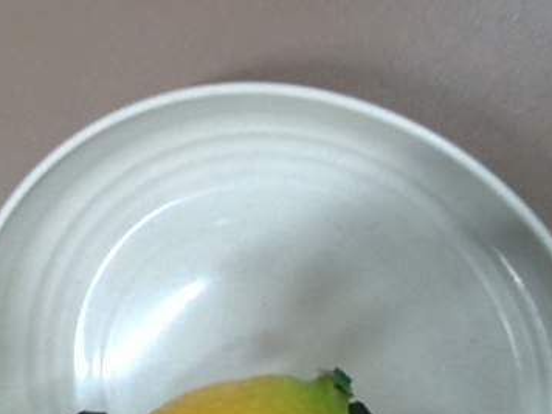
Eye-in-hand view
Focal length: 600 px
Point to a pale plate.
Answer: 290,228
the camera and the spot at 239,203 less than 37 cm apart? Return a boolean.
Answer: true
